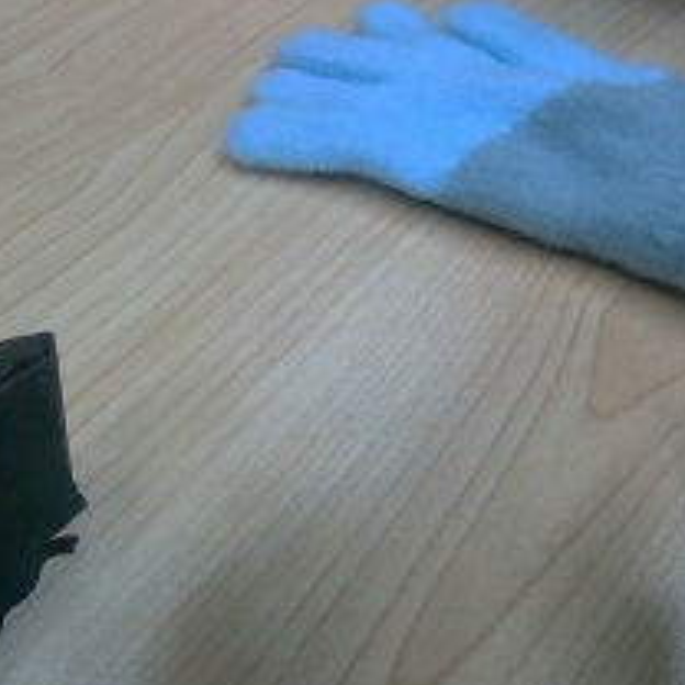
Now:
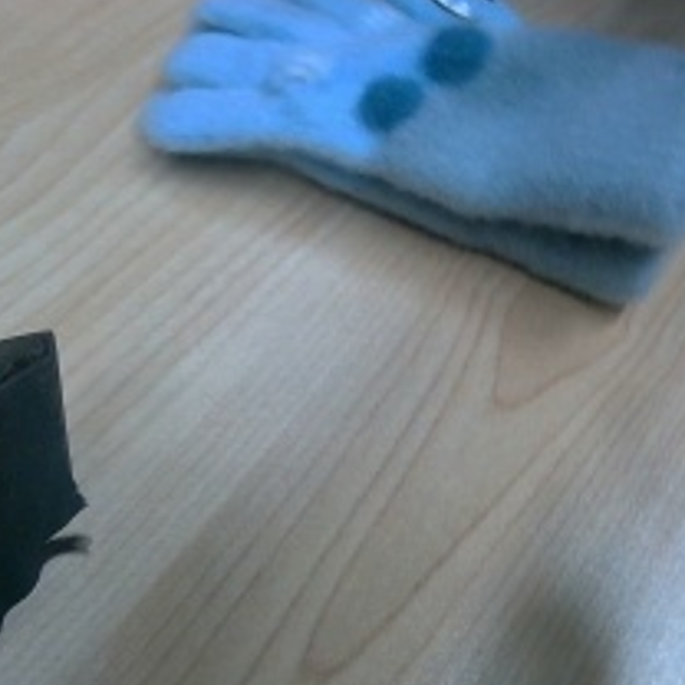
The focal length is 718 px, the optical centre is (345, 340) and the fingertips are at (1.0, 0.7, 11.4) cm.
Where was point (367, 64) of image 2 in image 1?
[443, 97]
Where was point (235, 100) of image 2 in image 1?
[314, 128]
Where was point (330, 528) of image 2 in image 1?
[419, 542]
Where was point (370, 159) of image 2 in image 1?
[448, 183]
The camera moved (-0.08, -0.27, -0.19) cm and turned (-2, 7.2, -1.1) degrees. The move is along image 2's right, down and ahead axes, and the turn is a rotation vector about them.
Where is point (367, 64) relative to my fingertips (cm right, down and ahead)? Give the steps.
Match in image 1: (443, 97)
Lens distortion: small
Without the rotation = (443, 97) rotated by (2, -7.2, 1.1) degrees = (358, 72)
Disparity in x = 358 - 367 = -9 px, too small to triangulate
Depth by eye ≈ 16.2 cm
Right of the camera = (x - centre x) · depth / focal length = (367 - 345) · 16.2 / 718 = 0.5 cm
Down from the camera = (y - centre y) · depth / focal length = (64 - 340) · 16.2 / 718 = -6.2 cm
From the fingertips = (right, down, depth) - fingertips = (0.5, -6.2, 16.2) - (1.0, 0.7, 11.4) = (-0.5, -6.9, 4.8) cm
Between the fingers? no
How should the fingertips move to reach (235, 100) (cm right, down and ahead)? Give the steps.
Match in image 1: (314, 128)
Lens distortion: small
Without the rotation = (314, 128) rotated by (2, -7.2, 1.1) degrees = (226, 96)
Disparity in x = 226 - 235 = -9 px, too small to triangulate
Depth by eye ≈ 16.1 cm
Right of the camera = (x - centre x) · depth / focal length = (235 - 345) · 16.1 / 718 = -2.5 cm
Down from the camera = (y - centre y) · depth / focal length = (100 - 340) · 16.1 / 718 = -5.4 cm
From the fingertips = (right, down, depth) - fingertips = (-2.5, -5.4, 16.1) - (1.0, 0.7, 11.4) = (-3.5, -6.1, 4.7) cm
Between the fingers? no
